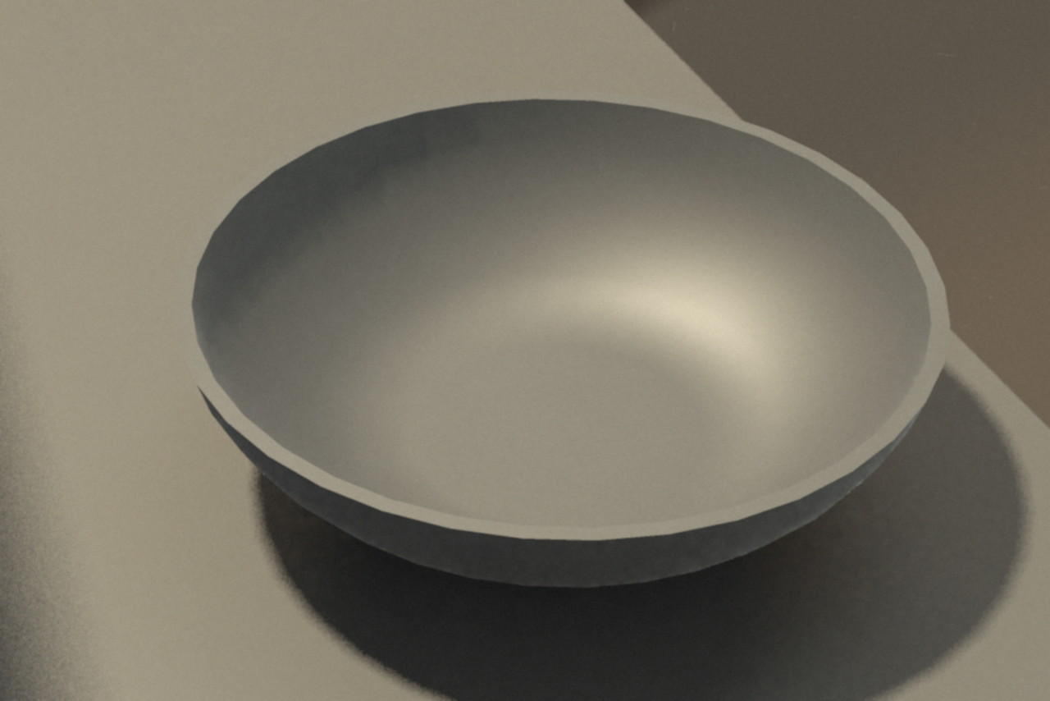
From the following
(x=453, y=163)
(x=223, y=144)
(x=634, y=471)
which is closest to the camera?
(x=634, y=471)

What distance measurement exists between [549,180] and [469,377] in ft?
0.141

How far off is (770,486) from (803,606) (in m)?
0.023

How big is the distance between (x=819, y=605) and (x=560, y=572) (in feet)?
0.166

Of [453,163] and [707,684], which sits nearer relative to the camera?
[707,684]

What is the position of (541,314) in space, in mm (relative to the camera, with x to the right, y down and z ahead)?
(3, -6, 617)

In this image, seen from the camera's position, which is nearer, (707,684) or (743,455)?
(707,684)

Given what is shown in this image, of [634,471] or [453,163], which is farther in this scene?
[453,163]

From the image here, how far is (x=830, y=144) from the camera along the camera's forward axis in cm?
232.3

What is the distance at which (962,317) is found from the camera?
2.171 m

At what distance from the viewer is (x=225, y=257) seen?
0.589 meters

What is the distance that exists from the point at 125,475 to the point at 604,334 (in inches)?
3.42

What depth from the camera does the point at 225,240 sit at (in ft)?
1.935

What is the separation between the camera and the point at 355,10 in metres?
0.706

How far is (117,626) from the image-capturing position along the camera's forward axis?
554 mm

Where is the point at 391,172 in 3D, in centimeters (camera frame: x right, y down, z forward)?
(-2.3, -3.1, 61.7)

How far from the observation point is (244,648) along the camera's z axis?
551mm

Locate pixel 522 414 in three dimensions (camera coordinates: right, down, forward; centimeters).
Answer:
(0.0, 1.1, 59.4)

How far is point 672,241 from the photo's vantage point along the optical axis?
2.035 ft

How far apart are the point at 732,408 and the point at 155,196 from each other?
0.398ft

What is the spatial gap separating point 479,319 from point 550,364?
1.7 centimetres

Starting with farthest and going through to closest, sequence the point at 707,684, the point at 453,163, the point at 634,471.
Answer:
the point at 453,163, the point at 634,471, the point at 707,684

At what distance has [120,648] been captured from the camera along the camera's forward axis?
550mm
